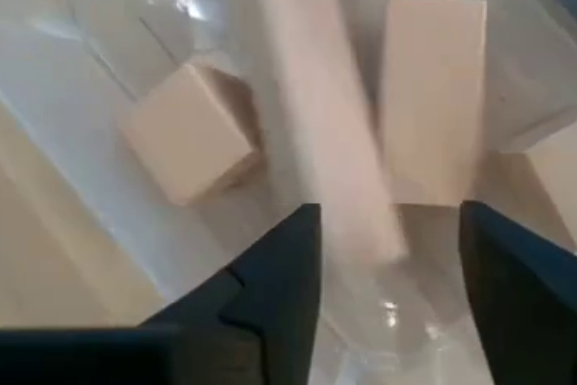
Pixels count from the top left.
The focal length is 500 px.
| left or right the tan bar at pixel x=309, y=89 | Left. |
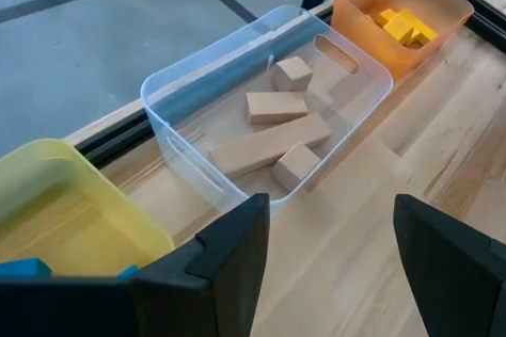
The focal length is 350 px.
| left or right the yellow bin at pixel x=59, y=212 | Left. |
